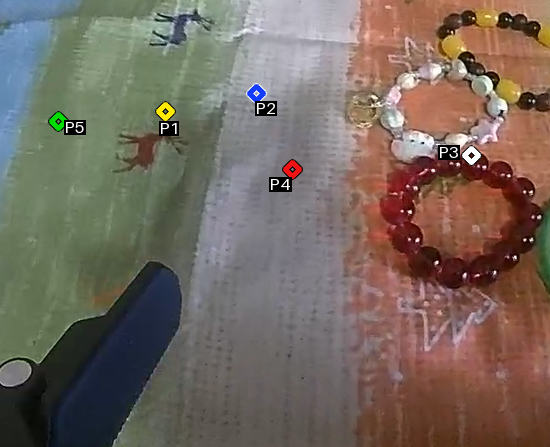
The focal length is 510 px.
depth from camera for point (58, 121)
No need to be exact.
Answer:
262 mm.
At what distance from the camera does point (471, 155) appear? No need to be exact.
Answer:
230 mm.
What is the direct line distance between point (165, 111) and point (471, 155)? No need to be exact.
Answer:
155 mm.
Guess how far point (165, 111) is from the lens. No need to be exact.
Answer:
258 mm.
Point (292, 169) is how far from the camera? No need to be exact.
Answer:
239 mm.
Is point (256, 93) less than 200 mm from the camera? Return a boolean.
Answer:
False
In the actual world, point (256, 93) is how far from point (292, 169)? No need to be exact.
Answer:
50 mm.
